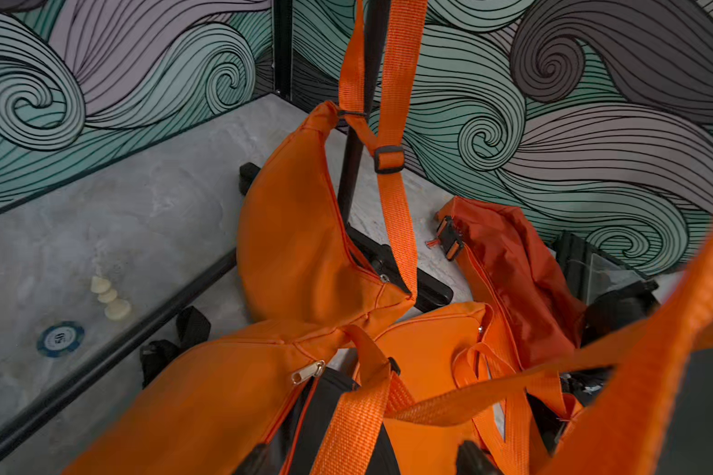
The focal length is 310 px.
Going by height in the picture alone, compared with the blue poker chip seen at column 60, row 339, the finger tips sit lower.
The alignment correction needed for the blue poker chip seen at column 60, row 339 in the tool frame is 33.4 cm to the left and 12.1 cm down.
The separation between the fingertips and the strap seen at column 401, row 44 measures 23.5 cm.
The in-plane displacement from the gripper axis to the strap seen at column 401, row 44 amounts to 2.6 cm to the right and 12.7 cm up.
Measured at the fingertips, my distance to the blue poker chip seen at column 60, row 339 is 41.3 cm.
